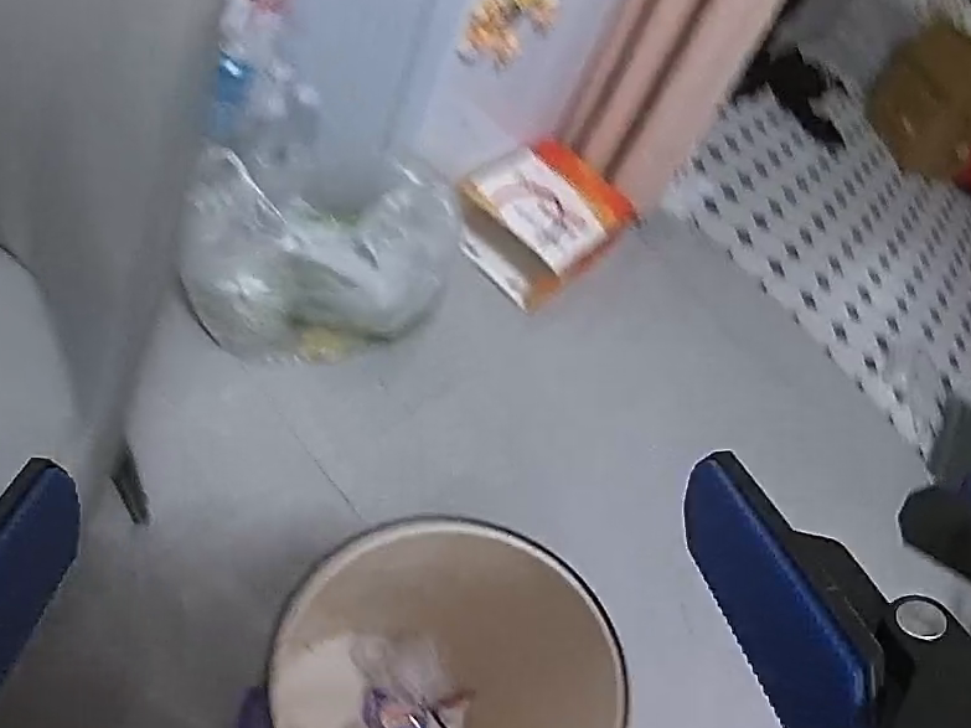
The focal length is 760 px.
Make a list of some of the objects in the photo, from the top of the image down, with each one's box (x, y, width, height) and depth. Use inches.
- clear plastic bottle: [234, 61, 87, 146], 42.3 in
- orange cardboard box: [459, 140, 178, 170], 47.3 in
- clear plastic bag: [181, 146, 279, 215], 36.8 in

